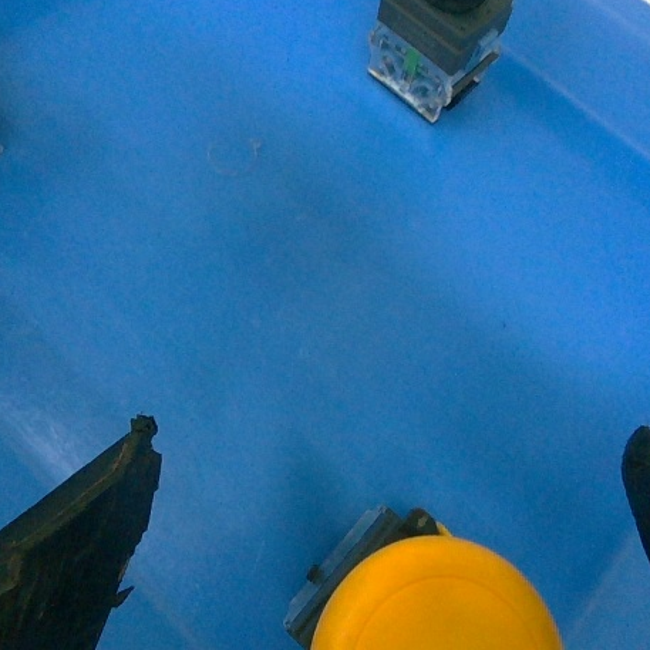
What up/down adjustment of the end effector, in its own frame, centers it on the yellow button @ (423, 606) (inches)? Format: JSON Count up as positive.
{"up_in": -0.2}
